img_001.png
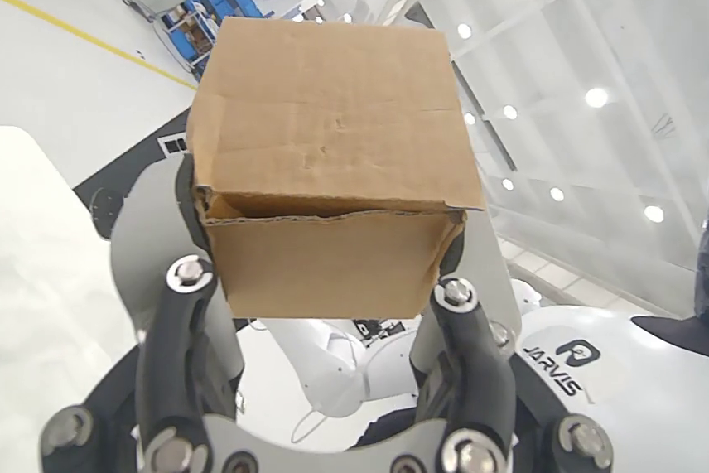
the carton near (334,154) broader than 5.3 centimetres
yes
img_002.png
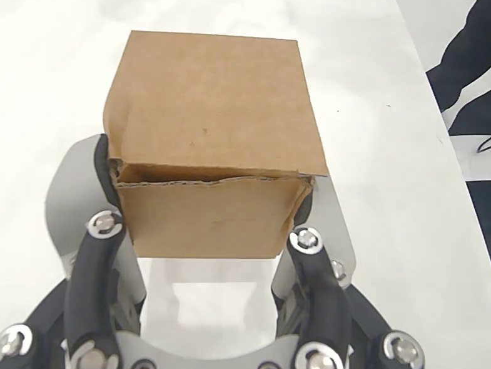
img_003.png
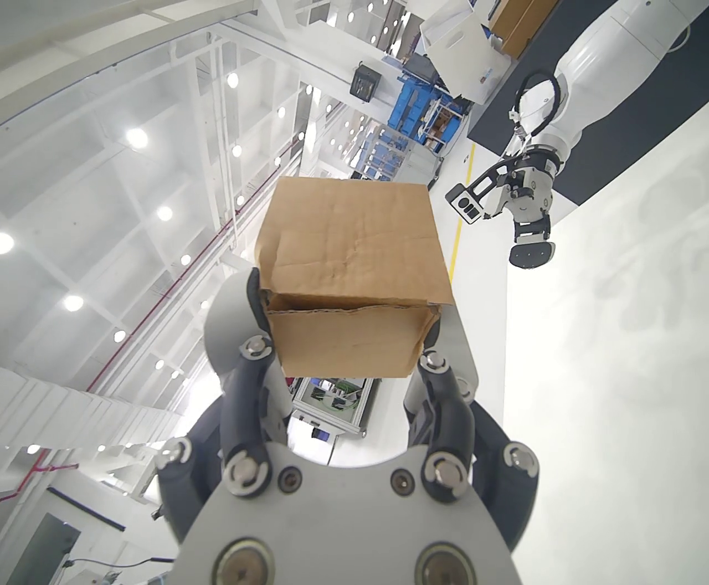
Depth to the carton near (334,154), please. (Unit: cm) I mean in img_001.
around 10.6 centimetres
